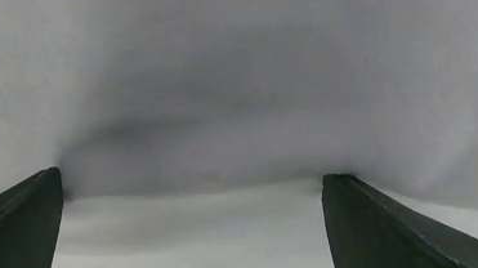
Q: How far is it from the fingertips to the cloth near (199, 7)? Measure in cm.
A: 5.3
